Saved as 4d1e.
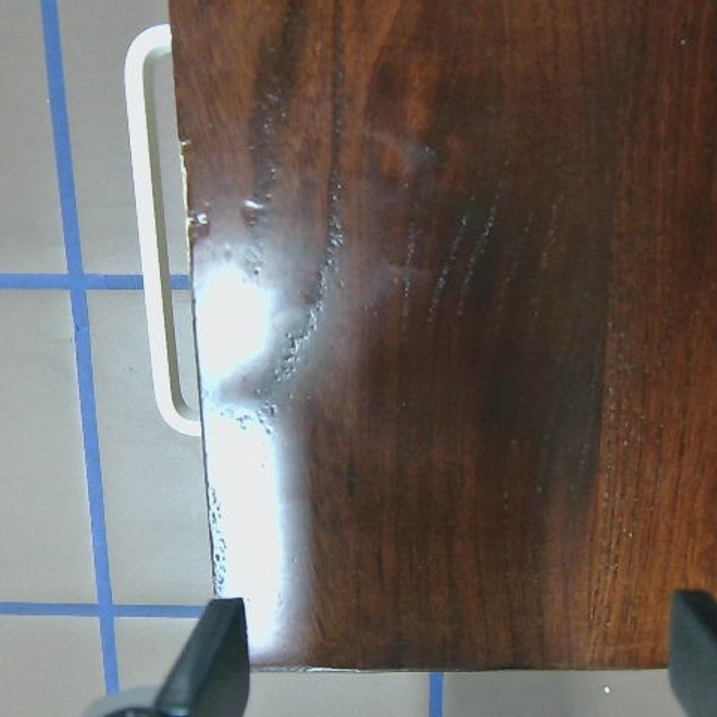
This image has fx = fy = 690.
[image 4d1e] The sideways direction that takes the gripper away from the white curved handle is right.
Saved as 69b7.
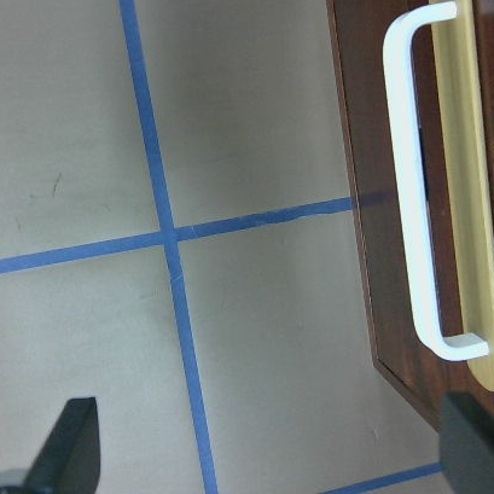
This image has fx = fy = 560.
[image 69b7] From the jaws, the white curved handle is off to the right as seen in the photo.
